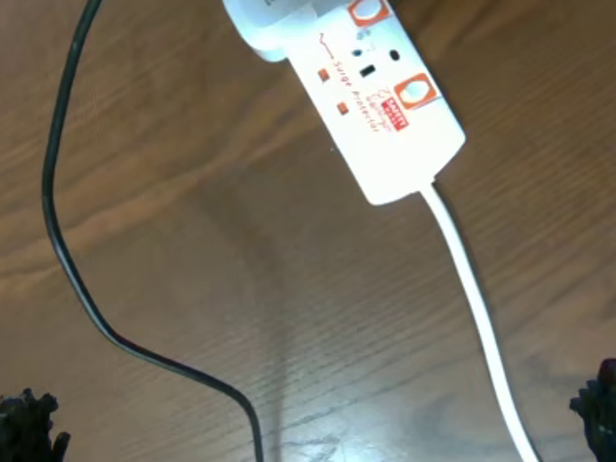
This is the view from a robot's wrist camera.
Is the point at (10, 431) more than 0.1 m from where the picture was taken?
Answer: No.
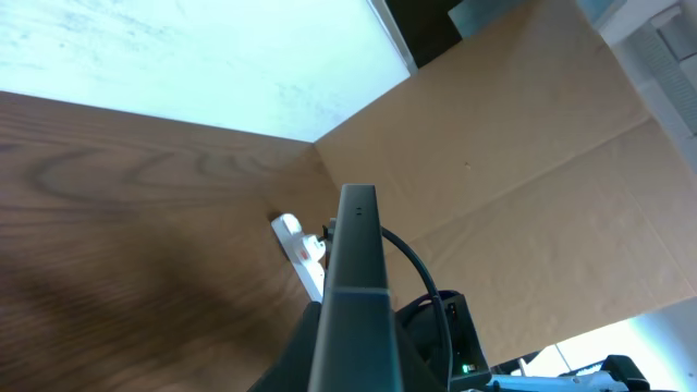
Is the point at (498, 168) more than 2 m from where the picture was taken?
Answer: No.
